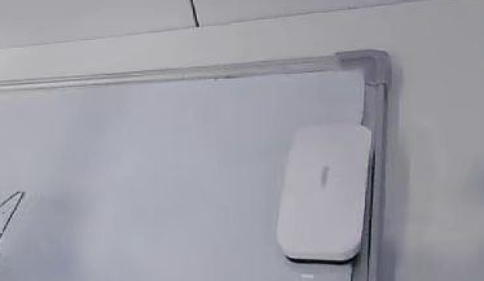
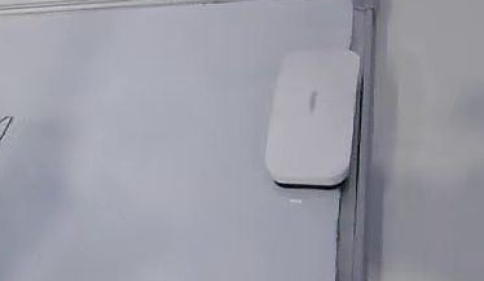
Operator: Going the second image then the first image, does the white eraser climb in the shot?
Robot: No
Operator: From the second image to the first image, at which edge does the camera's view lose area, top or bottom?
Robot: Bottom
